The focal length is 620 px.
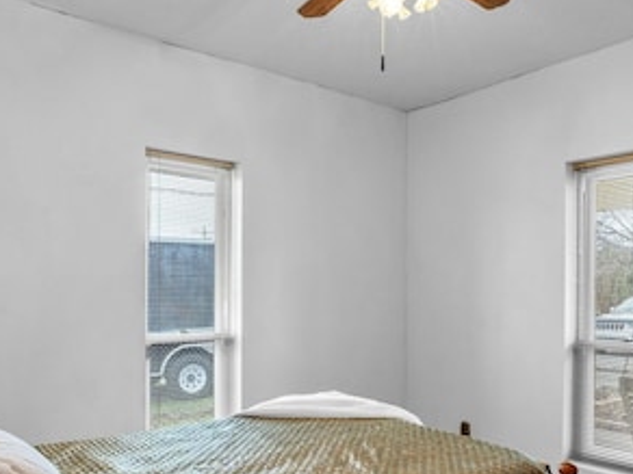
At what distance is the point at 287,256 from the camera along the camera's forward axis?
412 centimetres

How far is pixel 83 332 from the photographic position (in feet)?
10.8

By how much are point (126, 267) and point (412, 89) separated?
2.23 metres

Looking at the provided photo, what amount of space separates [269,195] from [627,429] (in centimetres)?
261

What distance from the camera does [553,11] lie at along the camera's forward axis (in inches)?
123

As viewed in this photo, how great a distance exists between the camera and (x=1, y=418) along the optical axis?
3039 millimetres

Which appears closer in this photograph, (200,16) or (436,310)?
(200,16)

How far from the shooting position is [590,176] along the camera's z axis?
3.66 meters

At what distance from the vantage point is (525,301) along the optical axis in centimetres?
383

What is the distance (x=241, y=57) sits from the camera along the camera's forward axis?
3.88m

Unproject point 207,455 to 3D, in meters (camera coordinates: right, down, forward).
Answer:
(-0.41, 0.83, 2.28)

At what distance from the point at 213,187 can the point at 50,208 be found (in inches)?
39.3

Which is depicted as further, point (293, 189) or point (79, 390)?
point (293, 189)

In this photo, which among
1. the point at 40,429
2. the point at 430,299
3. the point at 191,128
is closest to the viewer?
the point at 40,429

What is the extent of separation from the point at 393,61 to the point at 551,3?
1062 mm

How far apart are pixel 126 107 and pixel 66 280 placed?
3.25 feet

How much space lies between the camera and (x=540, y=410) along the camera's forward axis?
367 cm

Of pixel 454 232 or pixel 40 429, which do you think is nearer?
pixel 40 429

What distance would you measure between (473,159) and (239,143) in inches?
62.3

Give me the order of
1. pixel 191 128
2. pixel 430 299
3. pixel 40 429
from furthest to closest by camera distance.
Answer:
pixel 430 299, pixel 191 128, pixel 40 429

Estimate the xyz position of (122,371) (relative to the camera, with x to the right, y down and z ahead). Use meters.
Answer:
(-1.04, 0.74, 3.39)

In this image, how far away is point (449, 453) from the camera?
7.05 ft

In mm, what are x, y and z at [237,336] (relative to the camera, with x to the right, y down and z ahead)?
(-483, 637, 3872)
